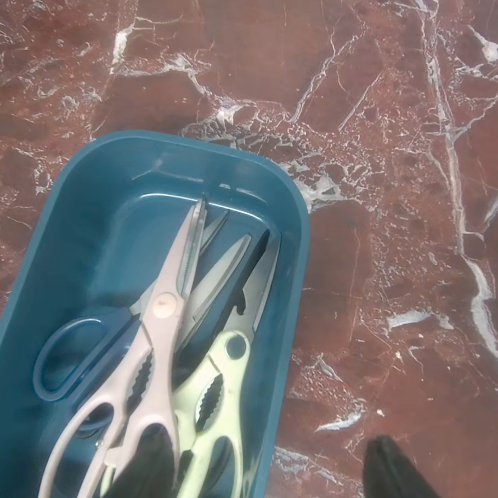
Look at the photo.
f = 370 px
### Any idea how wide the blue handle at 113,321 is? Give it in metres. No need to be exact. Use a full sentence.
The real-world width of the blue handle at 113,321 is close to 0.04 m.

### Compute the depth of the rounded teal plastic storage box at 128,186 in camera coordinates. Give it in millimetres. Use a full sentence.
The rounded teal plastic storage box at 128,186 has a depth from the camera of 284 mm.

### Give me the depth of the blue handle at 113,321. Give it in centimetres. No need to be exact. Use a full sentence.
Relative to the camera, the blue handle at 113,321 sits at a depth of 25 cm.

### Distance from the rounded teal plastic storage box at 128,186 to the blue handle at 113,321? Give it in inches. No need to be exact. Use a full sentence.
The Euclidean distance from the blue handle at 113,321 to the rounded teal plastic storage box at 128,186 measures 4 in.

